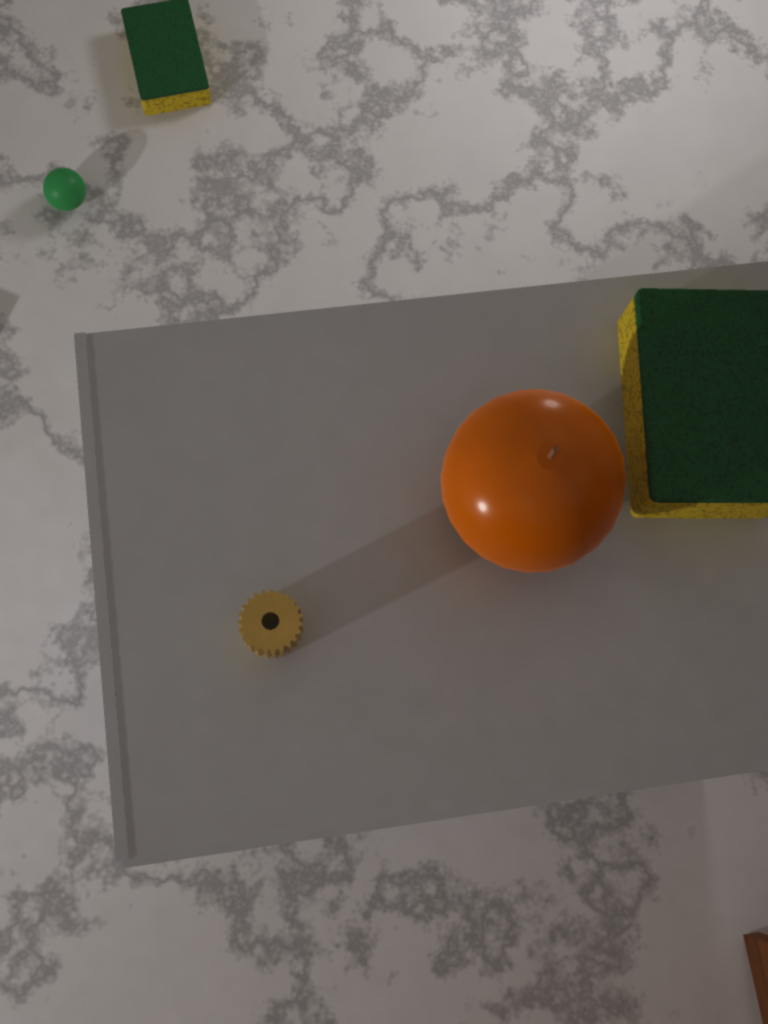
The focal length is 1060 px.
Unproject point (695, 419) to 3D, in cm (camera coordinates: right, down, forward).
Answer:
(14.5, -4.3, 49.2)

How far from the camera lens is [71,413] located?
3.216 ft

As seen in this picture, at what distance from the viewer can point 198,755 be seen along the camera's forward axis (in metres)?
0.477

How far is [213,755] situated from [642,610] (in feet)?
0.695

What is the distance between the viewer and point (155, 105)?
1.046 meters

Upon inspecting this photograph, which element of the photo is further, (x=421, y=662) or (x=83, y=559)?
(x=83, y=559)

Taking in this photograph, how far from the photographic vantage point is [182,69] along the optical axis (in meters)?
1.040

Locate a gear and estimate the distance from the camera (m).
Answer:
(266, 612), 0.472 m

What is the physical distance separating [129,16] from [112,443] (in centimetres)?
71.9

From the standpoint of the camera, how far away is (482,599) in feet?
1.649

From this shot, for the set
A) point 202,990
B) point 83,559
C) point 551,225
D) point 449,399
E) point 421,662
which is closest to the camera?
point 421,662

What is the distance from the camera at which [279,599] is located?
1.554 feet

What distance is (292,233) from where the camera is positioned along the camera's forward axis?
1039 mm

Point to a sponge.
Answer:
[166, 56]

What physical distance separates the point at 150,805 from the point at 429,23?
91.6 centimetres

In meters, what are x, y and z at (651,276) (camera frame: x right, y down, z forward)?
(0.139, -0.122, 0.550)

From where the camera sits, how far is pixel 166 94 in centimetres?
103.4

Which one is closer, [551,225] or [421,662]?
[421,662]

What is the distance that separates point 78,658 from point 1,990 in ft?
0.892
